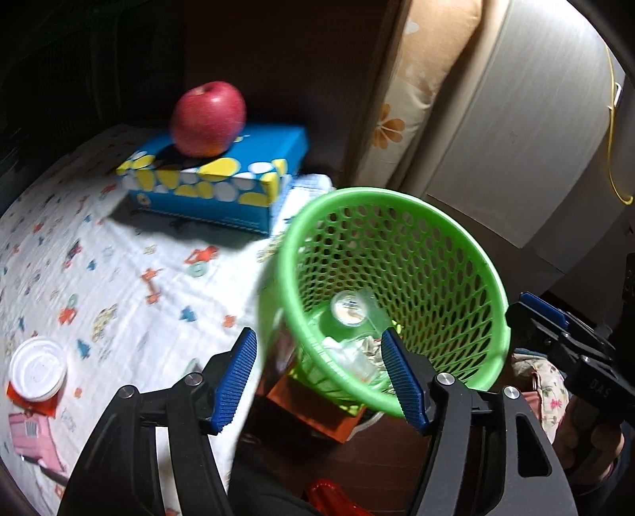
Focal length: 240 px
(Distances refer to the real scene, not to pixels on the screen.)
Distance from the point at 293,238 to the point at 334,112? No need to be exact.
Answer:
~201mm.
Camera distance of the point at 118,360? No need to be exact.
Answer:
~174mm.
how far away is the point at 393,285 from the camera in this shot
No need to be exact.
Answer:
~407mm.
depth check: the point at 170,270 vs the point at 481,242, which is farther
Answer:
The point at 481,242.
